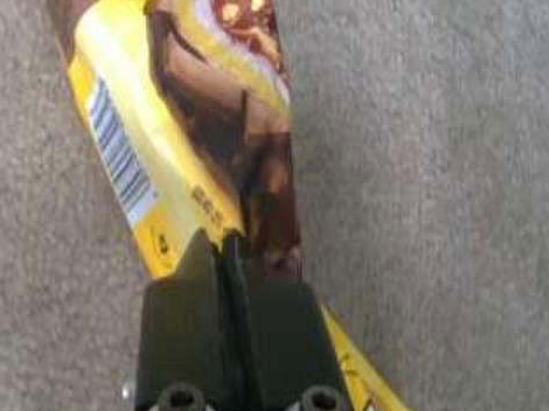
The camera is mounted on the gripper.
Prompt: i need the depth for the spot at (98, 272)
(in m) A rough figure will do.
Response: Maybe 0.18 m.

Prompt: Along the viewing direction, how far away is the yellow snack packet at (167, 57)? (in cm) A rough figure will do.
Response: I'd say 16 cm.

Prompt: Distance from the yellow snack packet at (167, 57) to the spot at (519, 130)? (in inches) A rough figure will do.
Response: They're about 6 in apart.

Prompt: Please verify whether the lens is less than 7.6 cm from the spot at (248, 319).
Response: No.

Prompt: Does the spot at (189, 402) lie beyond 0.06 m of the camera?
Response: Yes.

